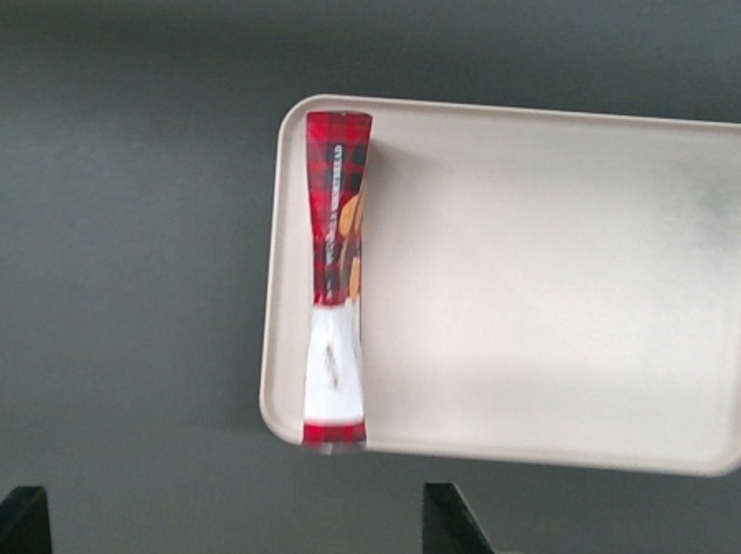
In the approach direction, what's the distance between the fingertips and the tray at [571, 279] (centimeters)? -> 31.5 cm.
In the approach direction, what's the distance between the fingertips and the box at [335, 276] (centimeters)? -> 22.6 cm.
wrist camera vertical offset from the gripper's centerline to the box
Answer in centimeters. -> 2.1 cm up.
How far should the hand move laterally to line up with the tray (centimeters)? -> 23.2 cm to the right.
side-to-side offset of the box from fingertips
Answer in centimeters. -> 4.7 cm to the right.
